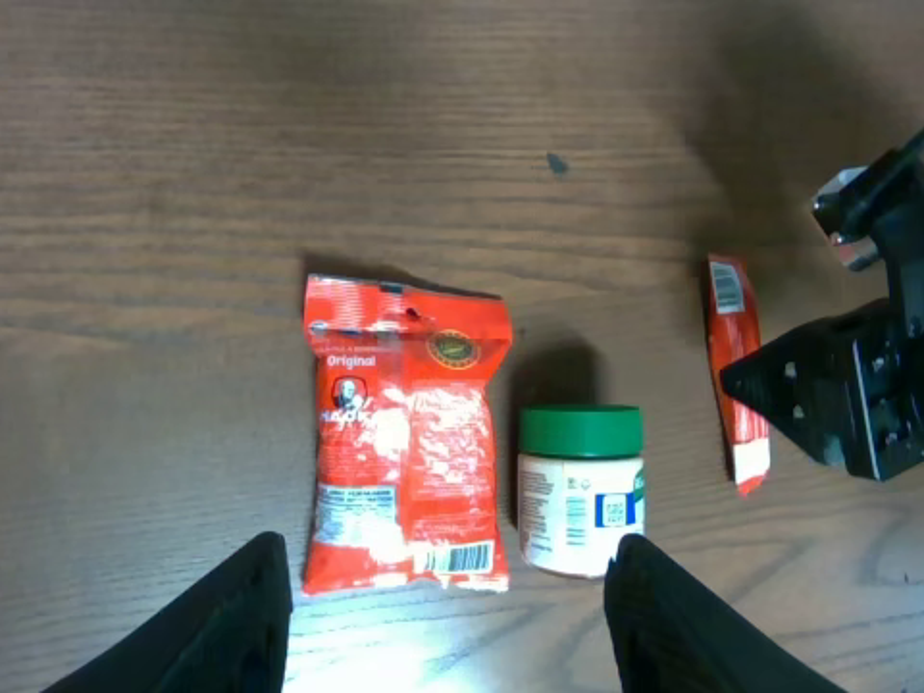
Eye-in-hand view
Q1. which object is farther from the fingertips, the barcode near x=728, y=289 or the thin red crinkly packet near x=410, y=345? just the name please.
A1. the barcode

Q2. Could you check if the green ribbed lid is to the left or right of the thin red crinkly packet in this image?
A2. right

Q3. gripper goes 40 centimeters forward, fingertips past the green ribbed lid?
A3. yes

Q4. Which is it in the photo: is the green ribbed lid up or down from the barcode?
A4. down

